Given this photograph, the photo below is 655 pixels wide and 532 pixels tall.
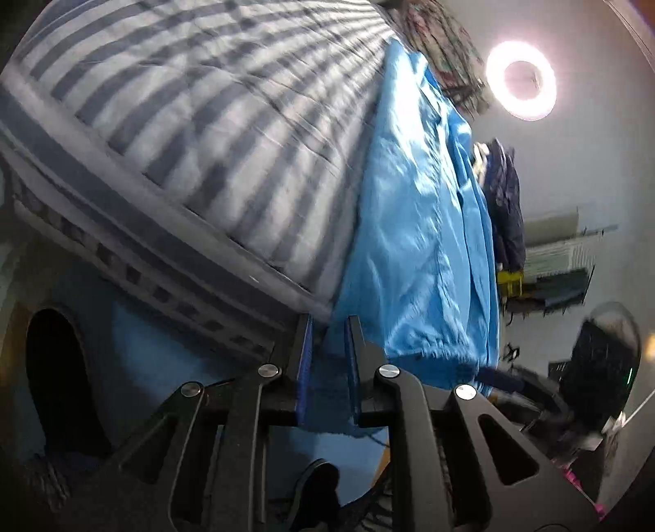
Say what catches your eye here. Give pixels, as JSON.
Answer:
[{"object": "light blue garment", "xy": [414, 229]}]

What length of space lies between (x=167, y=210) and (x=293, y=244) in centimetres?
5.8

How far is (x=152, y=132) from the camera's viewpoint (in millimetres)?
67

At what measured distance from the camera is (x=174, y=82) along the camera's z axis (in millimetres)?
70

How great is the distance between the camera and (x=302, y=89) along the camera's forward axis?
0.132m

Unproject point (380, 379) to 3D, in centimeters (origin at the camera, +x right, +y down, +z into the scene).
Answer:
(1.7, 3.7, 7.1)

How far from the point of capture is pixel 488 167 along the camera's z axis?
0.549m

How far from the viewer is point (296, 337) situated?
9.2 cm

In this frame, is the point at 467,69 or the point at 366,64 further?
the point at 467,69

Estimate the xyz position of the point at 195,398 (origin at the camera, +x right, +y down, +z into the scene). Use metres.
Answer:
(-0.039, 0.041, 0.058)

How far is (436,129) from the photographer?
36.1 cm

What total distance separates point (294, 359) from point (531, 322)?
12.480 ft

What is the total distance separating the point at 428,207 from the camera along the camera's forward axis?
0.782ft

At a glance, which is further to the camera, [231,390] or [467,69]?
[467,69]

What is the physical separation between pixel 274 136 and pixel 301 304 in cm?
8.3

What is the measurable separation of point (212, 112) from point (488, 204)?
24.22 inches

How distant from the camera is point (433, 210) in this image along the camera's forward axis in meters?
0.250

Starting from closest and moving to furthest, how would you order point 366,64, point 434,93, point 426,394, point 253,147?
point 426,394, point 253,147, point 366,64, point 434,93
